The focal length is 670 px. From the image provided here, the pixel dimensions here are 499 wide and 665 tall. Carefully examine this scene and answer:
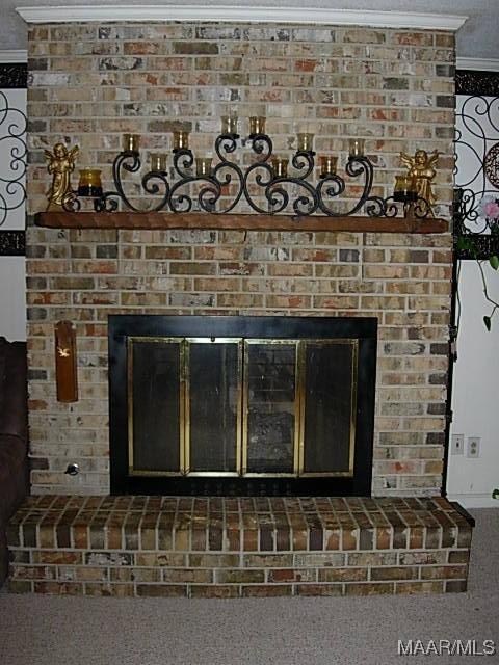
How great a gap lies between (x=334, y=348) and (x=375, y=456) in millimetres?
531

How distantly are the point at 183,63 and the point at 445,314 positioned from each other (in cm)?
158

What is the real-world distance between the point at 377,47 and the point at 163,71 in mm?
919

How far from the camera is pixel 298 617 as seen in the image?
8.43ft

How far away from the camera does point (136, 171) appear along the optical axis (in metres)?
2.87

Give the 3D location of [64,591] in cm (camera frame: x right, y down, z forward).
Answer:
(-75, 106, 271)

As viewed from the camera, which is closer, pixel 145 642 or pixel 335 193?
pixel 145 642

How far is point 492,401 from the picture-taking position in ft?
11.7

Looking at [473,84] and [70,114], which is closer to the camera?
[70,114]

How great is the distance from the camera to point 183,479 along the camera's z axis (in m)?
3.03

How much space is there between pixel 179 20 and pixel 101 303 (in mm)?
1246

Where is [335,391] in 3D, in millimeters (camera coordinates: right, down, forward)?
(388, 266, 3012)

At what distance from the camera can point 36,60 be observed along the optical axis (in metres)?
2.83

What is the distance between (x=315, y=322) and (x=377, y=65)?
113cm

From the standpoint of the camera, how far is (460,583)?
9.11 feet

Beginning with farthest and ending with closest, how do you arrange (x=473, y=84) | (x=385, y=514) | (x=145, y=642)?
(x=473, y=84) → (x=385, y=514) → (x=145, y=642)

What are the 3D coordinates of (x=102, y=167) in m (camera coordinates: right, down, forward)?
(-0.64, -0.71, 2.87)

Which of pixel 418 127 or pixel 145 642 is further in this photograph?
pixel 418 127

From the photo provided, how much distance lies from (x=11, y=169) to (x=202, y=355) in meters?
1.47

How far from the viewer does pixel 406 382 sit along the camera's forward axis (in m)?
3.00

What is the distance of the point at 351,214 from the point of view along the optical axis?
9.47 feet

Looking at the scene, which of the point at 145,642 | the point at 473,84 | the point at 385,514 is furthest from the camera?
the point at 473,84

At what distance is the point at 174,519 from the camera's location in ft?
9.05
